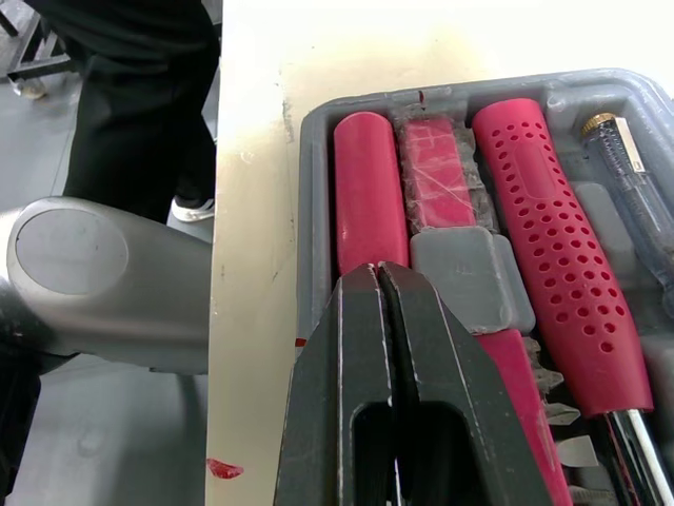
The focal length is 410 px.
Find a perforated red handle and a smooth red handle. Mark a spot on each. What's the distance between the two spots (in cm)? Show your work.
Perforated red handle: pixel (537, 211), depth ~ 11.4 cm
Smooth red handle: pixel (370, 179), depth ~ 12.4 cm
Gap across the image ~ 4.7 cm
Depth gap = 12.4 - 11.4 = 1.0 cm
Distance = sqrt(gap across the image**2 + depth gap**2) = sqrt(4.7**2 + 1.0**2) = 4.8 cm
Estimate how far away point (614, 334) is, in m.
0.095
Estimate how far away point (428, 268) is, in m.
0.111
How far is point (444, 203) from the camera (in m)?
0.122
